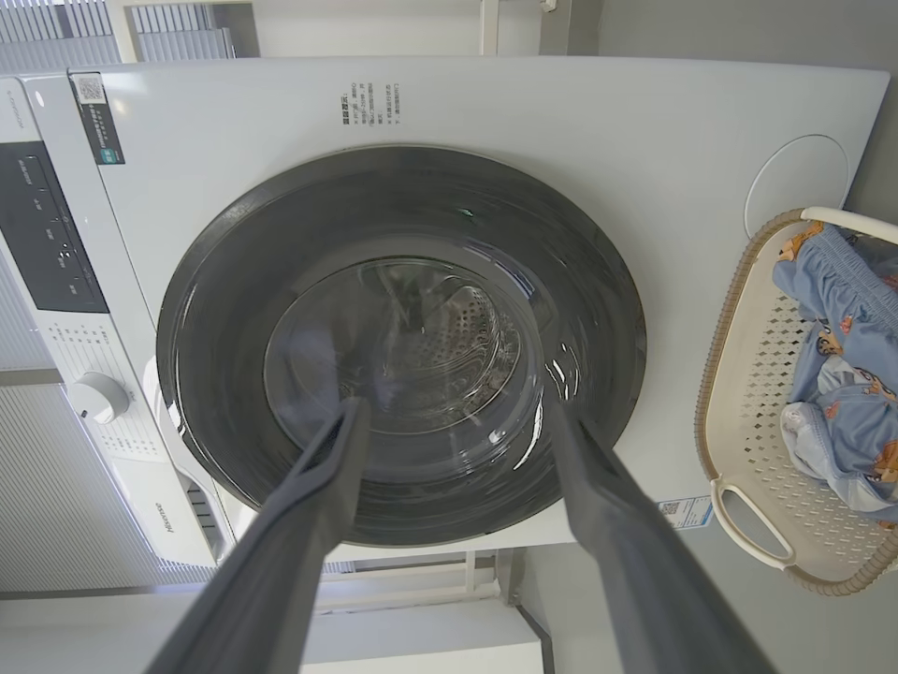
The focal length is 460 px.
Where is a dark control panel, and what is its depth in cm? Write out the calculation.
Position in the image: (35, 229)
Opposite edges: (3, 143), (69, 312)
Span in the image = √((69 − 3)² + (312 − 143)²) = 181 px
Actual span ≈ 14.3 cm
Distance from the camera = focal length × actual span / span in the image = 460 × 14.3 / 181 = 36.3 cm
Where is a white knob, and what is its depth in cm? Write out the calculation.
Position in the image: (97, 398)
Opposite edges: (83, 375), (114, 420)
Span in the image = √((114 − 83)² + (420 − 375)²) = 55 px
Actual span ≈ 5.2 cm
Distance from the camera = focal length × actual span / span in the image = 460 × 5.2 / 55 = 43.5 cm
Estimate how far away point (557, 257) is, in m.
0.386
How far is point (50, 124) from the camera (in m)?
0.330
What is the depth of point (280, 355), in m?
0.456
